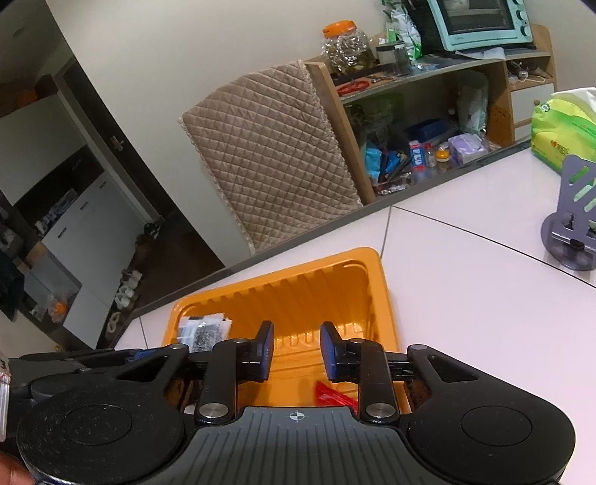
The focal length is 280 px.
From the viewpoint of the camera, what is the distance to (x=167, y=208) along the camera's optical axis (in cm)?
287.8

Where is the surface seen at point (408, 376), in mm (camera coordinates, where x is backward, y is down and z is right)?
(-80, 43, 36)

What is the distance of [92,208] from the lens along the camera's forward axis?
2.050 metres

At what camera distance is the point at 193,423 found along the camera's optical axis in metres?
0.051

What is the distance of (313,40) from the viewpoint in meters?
0.848

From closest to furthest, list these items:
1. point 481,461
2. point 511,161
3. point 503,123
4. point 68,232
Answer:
point 481,461 → point 511,161 → point 503,123 → point 68,232

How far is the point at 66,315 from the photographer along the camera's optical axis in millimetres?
1468

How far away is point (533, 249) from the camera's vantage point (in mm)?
218

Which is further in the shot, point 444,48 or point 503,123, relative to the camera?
point 503,123

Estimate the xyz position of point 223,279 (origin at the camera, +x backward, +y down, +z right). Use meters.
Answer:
(-0.395, 0.053, -0.106)

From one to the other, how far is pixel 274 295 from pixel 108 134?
9.973ft

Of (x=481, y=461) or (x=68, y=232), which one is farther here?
(x=68, y=232)

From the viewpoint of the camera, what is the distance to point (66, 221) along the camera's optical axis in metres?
1.711

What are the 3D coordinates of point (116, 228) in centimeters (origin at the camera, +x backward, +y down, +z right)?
(-228.6, -15.5, -171.1)

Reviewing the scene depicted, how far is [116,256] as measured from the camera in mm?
2177

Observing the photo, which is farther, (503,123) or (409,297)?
(503,123)

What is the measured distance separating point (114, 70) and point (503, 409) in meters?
1.294

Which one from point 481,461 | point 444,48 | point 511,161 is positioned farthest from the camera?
point 444,48

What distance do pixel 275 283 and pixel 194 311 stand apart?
0.100m

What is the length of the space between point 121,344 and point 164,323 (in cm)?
11.0

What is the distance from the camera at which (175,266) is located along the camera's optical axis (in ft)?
6.838

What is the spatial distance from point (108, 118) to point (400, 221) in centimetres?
301.6

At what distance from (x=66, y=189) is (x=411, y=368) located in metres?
2.872
